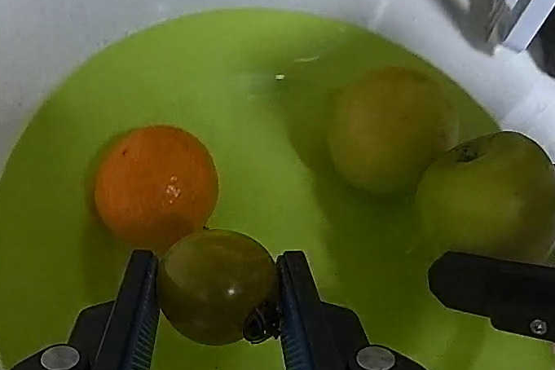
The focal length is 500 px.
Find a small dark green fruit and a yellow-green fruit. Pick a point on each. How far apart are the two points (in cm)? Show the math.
Small dark green fruit: at (217, 296), depth ≈ 10.4 cm
Yellow-green fruit: at (388, 129), depth ≈ 16.7 cm
Gap in the image plane ≈ 7.0 cm
Depth gap = 16.7 - 10.4 = 6.3 cm
Straight-line distance = sqrt(gap in the image plane^2 + depth gap^2) = sqrt(7.0^2 + 6.3^2) = 9.4 cm
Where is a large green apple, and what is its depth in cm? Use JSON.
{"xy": [490, 198], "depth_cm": 12.9}
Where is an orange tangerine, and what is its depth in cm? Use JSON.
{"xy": [156, 186], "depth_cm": 14.9}
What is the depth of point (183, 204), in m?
0.153
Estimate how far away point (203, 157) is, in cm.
15.9
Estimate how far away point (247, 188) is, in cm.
19.0
